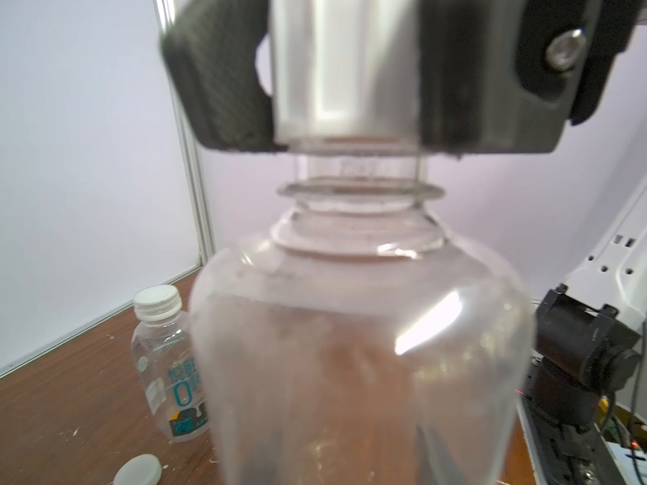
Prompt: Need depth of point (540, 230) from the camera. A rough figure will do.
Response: 0.52 m

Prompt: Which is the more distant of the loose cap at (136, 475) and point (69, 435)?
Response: Point (69, 435)

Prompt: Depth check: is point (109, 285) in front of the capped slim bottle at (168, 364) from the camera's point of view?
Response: No

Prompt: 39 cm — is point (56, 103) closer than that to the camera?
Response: No

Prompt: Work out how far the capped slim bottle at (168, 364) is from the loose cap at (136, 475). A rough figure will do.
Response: 0.11 m

